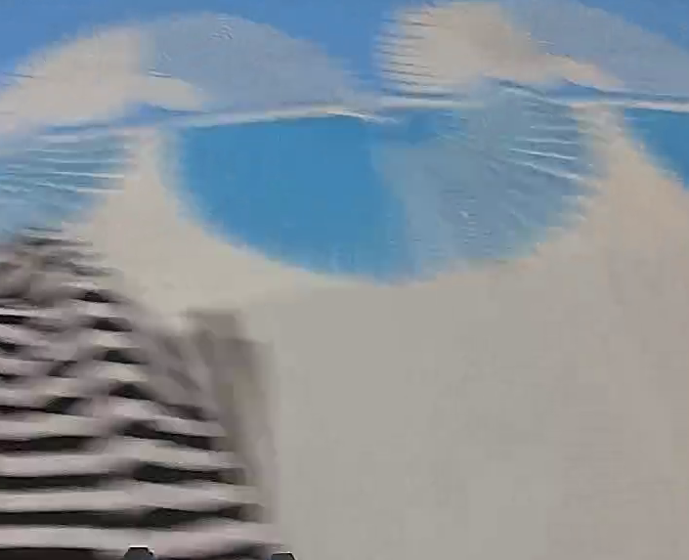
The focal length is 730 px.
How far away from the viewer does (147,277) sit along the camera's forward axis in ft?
1.19

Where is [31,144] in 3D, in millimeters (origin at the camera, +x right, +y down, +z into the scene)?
(-203, -96, 452)

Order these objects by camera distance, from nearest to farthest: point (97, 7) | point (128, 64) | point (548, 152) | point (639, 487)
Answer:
point (639, 487)
point (548, 152)
point (128, 64)
point (97, 7)

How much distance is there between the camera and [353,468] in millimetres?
287

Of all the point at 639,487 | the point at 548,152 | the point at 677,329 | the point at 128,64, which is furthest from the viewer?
the point at 128,64

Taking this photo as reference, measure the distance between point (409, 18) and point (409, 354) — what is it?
13.32 inches

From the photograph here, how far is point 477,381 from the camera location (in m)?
0.32

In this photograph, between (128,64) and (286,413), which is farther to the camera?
(128,64)

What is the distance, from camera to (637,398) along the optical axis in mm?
314

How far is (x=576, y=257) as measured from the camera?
37.6 cm

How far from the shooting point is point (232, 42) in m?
0.54

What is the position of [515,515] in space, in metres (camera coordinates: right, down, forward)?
(0.070, 0.090, 0.274)

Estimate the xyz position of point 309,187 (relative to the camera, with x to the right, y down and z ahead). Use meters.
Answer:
(-0.019, -0.052, 0.410)

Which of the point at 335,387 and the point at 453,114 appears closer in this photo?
the point at 335,387

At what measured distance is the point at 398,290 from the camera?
1.168 ft

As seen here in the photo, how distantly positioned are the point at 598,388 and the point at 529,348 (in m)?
0.04

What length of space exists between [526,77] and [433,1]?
0.439 ft

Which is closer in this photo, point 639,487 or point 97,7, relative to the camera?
point 639,487

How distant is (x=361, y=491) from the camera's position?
28.1 centimetres

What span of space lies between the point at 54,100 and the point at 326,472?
1.168 feet

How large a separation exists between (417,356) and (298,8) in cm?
36.4

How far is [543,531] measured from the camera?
270 mm
